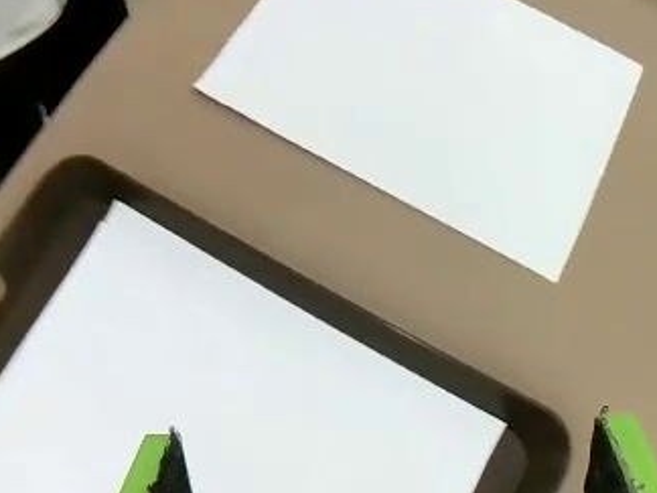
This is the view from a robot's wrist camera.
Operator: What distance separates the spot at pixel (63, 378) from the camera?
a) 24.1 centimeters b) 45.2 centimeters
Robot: b)
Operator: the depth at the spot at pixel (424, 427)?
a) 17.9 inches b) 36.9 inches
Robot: a)
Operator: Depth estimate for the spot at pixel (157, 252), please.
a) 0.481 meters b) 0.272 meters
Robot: a)
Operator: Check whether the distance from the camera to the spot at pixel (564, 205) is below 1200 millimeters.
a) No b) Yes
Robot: b)
